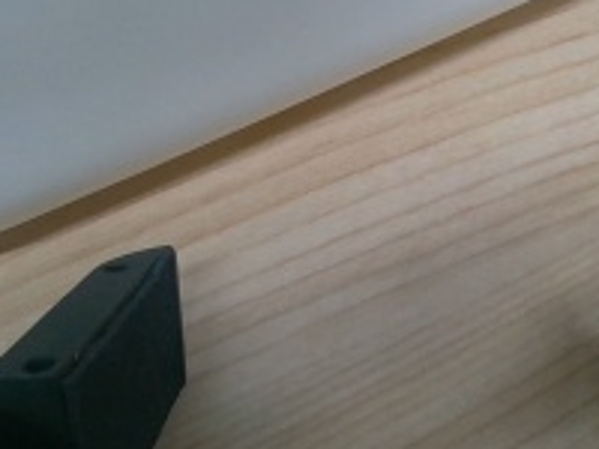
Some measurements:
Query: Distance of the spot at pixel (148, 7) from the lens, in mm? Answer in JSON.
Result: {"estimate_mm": 90}
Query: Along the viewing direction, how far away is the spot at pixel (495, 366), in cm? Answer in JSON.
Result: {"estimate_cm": 10}
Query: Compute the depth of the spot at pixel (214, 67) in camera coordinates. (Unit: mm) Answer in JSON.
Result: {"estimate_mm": 102}
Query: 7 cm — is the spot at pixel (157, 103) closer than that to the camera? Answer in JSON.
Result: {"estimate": false}
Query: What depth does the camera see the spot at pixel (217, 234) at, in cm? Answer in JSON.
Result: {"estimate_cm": 12}
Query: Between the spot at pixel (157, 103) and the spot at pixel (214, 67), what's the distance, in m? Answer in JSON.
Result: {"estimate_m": 0.01}
